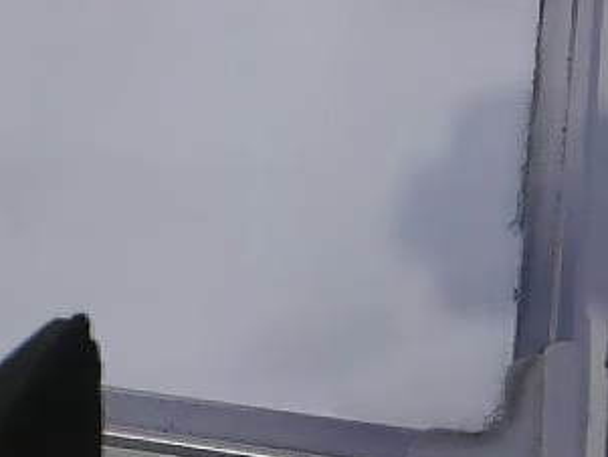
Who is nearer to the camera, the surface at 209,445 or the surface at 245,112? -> It looks like the surface at 209,445 is nearer.
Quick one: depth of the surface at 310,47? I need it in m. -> Its depth is about 0.327m.
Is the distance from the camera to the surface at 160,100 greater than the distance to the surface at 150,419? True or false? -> true
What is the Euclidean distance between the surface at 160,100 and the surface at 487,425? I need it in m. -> roughly 0.148m
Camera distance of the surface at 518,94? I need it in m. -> Close to 0.309m.
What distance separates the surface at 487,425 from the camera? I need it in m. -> 0.269m.
